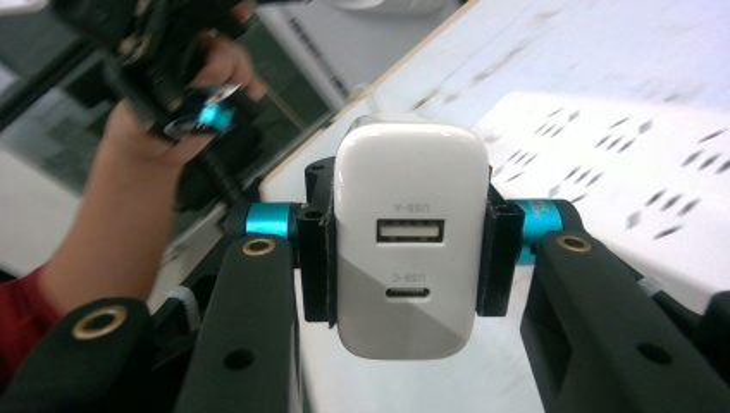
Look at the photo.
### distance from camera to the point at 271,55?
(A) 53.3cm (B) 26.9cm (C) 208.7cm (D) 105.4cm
(C) 208.7cm

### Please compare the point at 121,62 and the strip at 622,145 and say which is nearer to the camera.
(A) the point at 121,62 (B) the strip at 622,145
(B) the strip at 622,145

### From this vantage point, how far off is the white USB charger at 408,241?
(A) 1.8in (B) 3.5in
(B) 3.5in

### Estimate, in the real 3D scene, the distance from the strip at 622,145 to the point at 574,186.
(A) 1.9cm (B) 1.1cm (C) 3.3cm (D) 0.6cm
(C) 3.3cm

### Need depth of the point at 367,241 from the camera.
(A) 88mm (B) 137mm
(A) 88mm

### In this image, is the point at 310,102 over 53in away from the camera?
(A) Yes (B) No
(A) Yes

